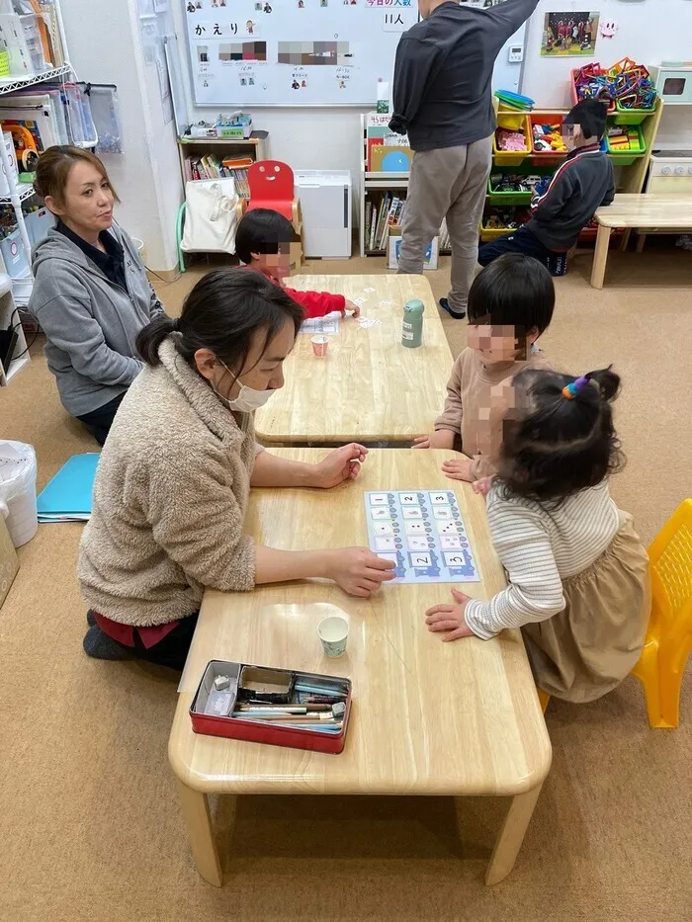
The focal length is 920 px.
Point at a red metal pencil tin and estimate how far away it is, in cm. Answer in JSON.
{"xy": [273, 707], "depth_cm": 136.7}
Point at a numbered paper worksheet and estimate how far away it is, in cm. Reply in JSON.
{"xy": [421, 536], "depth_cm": 162.0}
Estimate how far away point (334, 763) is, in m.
1.32
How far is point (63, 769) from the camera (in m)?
1.80
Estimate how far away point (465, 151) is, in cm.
301.9
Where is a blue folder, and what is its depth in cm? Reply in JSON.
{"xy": [69, 491], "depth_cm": 245.8}
